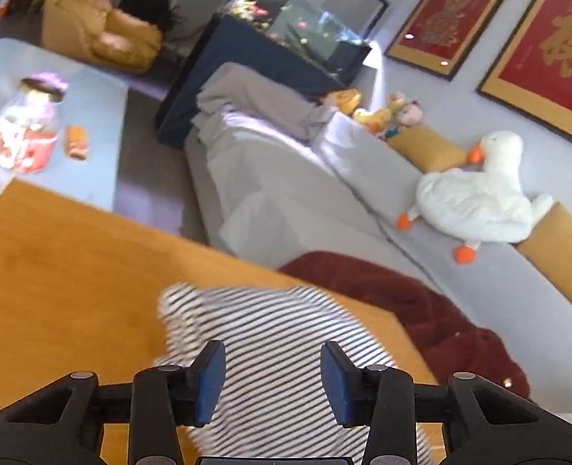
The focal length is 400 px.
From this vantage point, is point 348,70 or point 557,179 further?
point 348,70

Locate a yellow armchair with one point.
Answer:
(85,4)

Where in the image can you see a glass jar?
(23,127)

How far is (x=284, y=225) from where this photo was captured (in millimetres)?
1068

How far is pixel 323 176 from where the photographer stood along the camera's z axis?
168.2 cm

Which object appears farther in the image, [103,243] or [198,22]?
[198,22]

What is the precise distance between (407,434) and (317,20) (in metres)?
2.751

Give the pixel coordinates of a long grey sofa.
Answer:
[324,180]

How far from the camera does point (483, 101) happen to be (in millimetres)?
1696

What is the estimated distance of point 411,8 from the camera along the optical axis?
2.339 metres

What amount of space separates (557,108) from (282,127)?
1.466 metres

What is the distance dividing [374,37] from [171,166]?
5.680 ft

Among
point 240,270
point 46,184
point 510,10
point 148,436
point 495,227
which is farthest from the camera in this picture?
point 510,10

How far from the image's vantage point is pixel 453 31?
1969 millimetres

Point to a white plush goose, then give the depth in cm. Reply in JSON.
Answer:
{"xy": [477, 200], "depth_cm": 128.8}

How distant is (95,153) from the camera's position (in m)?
0.783

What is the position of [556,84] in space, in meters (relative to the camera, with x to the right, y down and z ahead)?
(1.184, -0.659, 1.348)

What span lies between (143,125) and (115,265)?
7.689 feet

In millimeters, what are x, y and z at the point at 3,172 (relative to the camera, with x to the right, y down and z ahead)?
(-462, -105, 529)

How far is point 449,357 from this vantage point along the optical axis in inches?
23.77

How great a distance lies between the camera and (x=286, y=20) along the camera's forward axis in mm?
2311

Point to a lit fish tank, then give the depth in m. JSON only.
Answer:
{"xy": [302, 26], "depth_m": 2.377}
